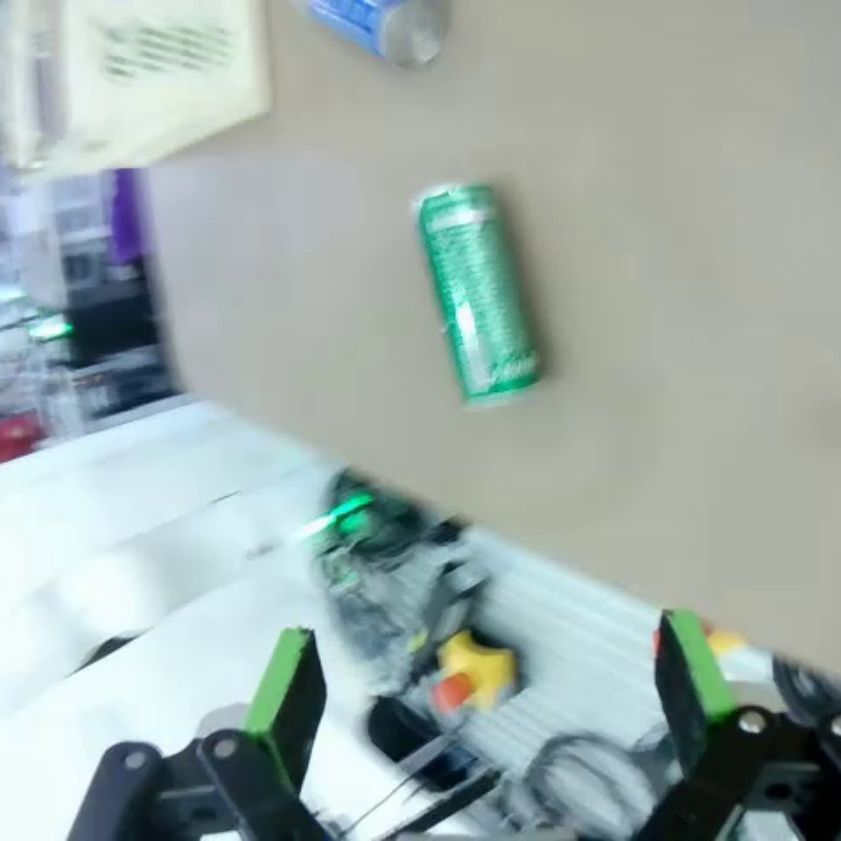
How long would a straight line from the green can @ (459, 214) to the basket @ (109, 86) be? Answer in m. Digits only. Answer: 0.328
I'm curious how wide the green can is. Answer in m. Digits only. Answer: 0.049
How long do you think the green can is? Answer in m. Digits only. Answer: 0.132
